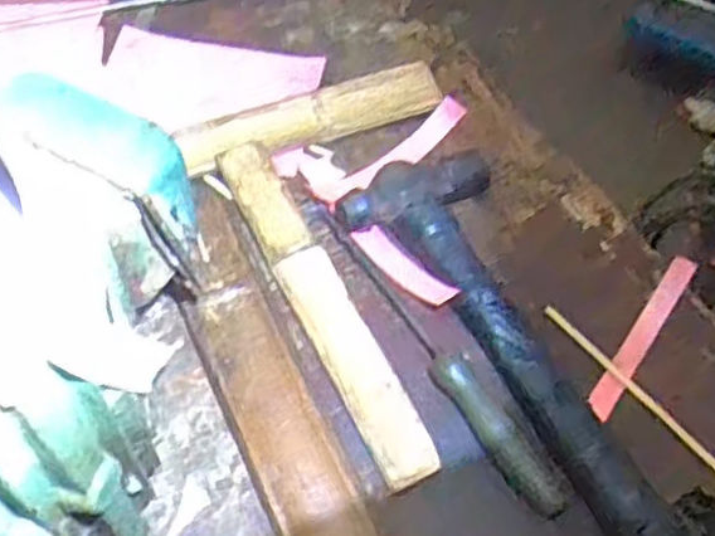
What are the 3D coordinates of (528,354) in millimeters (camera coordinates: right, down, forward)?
(97, 49, 474)

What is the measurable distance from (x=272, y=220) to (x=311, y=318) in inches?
2.82

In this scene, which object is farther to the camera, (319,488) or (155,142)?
(319,488)

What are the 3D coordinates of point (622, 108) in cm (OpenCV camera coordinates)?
(50.8, -30.5, 160.3)

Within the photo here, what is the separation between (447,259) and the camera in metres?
0.511

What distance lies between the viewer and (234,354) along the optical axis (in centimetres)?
48.7

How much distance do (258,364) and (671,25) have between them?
3.942 feet

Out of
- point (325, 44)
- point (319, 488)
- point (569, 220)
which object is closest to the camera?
point (319, 488)

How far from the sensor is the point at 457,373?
477 millimetres

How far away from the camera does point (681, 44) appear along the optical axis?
1.425 m

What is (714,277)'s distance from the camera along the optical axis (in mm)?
1196

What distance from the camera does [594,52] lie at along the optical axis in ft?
5.328

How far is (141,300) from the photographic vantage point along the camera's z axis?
1.309 feet

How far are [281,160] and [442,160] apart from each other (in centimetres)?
11.1

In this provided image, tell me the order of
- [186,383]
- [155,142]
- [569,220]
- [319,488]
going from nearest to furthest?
[155,142], [319,488], [186,383], [569,220]

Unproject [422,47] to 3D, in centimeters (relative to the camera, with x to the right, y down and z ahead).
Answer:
(5.1, -17.4, 65.3)

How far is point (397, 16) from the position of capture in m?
0.671

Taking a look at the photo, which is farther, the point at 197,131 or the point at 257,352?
the point at 197,131

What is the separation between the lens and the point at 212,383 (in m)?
0.488

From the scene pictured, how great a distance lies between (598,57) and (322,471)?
1367 millimetres

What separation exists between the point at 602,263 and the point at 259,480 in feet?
0.842

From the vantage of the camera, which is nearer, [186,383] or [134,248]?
[134,248]

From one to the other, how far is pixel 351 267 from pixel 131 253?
0.191 metres
